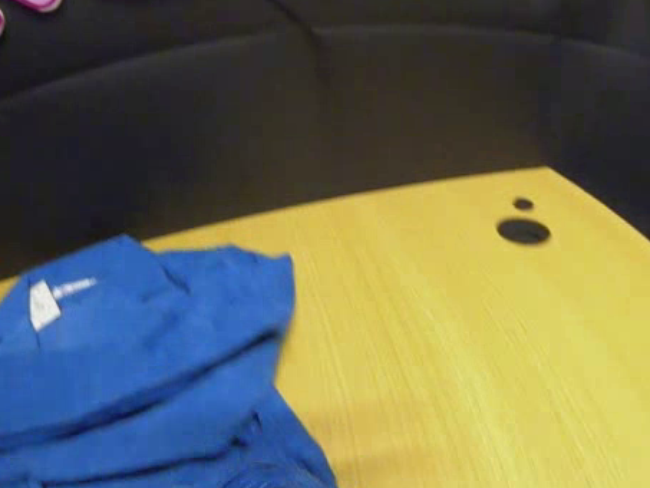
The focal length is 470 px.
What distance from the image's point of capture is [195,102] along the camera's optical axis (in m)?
0.432

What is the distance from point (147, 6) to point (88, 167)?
20.8 centimetres

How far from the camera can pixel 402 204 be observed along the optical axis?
1.691 ft

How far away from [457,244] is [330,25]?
261 millimetres

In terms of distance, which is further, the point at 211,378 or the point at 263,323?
the point at 263,323

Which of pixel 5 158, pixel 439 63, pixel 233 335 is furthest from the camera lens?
pixel 439 63

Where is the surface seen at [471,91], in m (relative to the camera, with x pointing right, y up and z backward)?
(0.184, 0.203, -0.492)

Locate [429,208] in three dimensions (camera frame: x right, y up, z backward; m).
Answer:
(0.118, 0.047, -0.501)

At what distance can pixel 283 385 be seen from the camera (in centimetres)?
29.0

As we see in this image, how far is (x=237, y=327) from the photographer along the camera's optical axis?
0.313 metres

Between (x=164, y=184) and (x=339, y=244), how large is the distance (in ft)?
0.656

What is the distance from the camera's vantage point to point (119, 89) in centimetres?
39.9

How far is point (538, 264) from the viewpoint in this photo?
0.390 meters

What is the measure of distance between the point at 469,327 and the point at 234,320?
0.574 ft

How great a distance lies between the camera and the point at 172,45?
38.8 centimetres

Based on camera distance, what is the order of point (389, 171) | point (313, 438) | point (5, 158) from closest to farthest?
point (313, 438), point (5, 158), point (389, 171)

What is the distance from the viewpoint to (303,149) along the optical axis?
494 mm

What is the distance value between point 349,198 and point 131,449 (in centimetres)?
39.8

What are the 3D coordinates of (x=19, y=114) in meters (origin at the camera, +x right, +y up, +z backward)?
(-0.285, 0.169, -0.377)

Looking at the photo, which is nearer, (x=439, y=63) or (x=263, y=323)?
(x=263, y=323)

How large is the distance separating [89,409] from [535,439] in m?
0.283

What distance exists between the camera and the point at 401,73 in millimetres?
464
